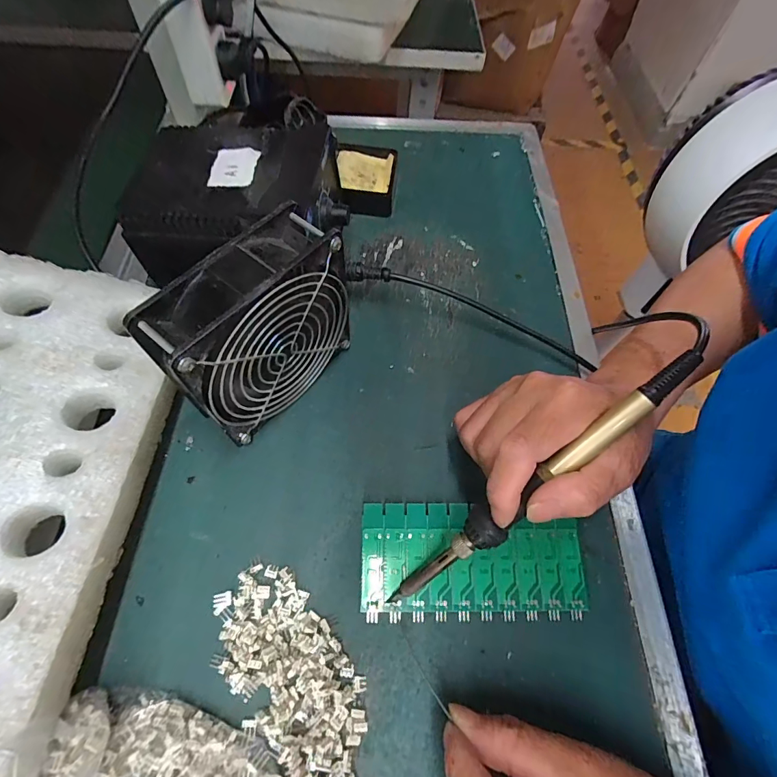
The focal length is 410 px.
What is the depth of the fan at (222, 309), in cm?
26.7
